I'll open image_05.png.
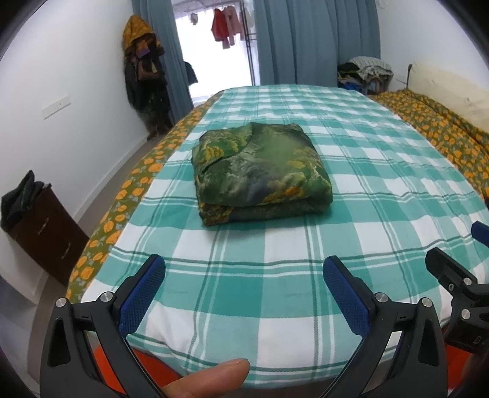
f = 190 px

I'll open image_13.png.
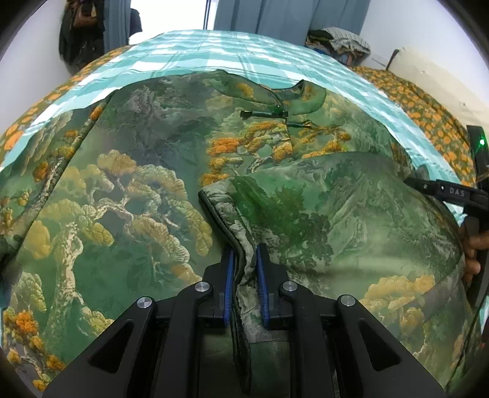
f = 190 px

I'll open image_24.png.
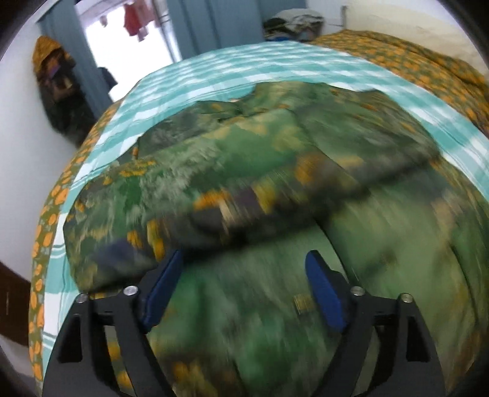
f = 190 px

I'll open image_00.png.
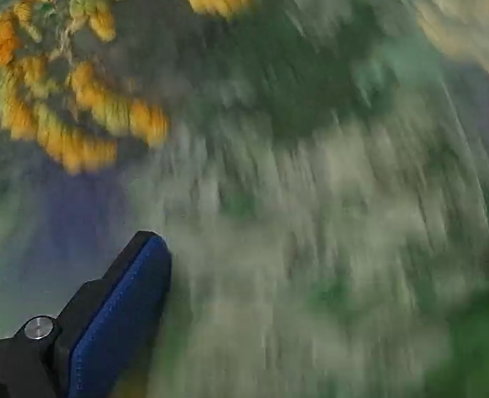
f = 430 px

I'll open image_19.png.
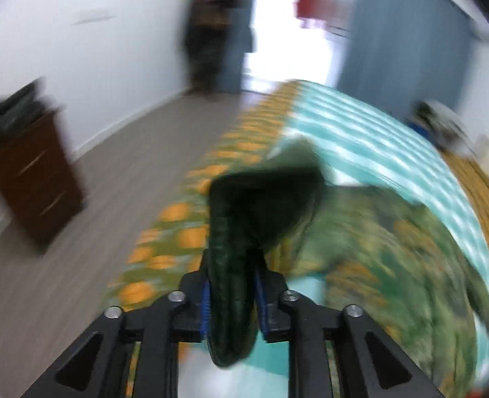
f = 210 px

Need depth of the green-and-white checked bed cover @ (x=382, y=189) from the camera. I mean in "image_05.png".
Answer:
Approx. 15.5 inches
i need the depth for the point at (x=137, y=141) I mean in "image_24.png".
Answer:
Approx. 11.6 inches
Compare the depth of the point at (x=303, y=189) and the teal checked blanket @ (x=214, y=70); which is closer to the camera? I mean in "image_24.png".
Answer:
The point at (x=303, y=189)
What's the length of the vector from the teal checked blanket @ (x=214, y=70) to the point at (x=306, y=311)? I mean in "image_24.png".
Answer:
Approx. 33.6 inches
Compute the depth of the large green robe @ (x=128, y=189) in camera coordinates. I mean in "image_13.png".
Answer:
Approx. 4.0 inches
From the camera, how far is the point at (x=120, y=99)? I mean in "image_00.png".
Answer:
Approx. 6.8 inches
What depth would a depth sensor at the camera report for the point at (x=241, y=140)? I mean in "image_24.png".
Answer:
Approx. 8.1 inches
